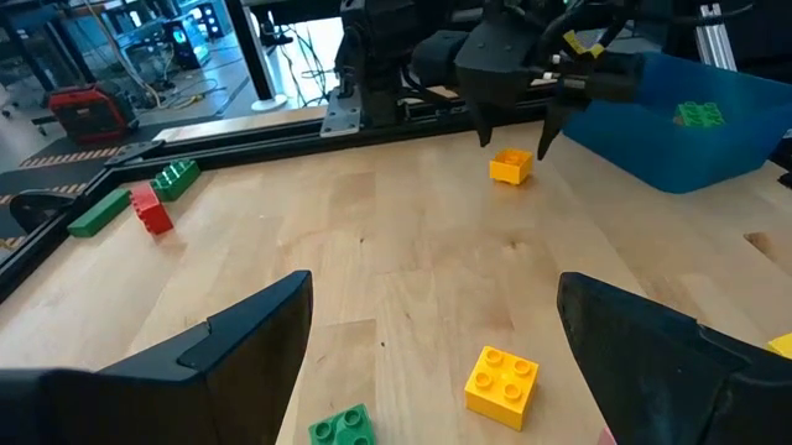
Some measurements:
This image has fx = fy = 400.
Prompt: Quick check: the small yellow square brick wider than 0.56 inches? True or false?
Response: True

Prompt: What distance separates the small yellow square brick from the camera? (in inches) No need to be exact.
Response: 9

